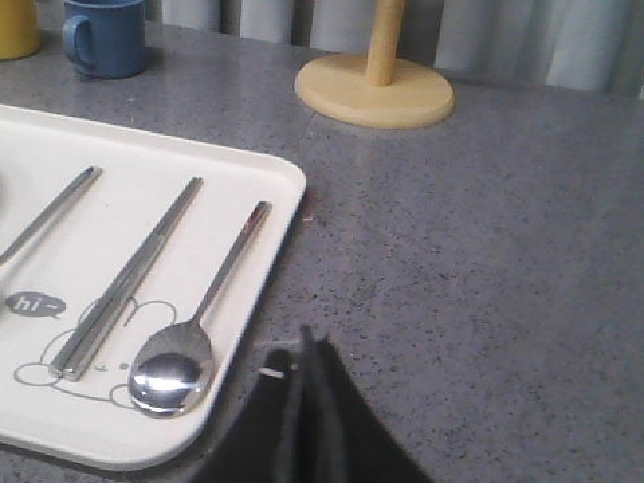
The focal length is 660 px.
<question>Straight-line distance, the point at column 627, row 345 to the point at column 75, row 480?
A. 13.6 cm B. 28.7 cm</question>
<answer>B</answer>
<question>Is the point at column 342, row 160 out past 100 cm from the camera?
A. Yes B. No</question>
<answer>B</answer>
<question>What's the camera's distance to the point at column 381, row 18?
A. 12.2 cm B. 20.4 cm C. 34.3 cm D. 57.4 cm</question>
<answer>D</answer>
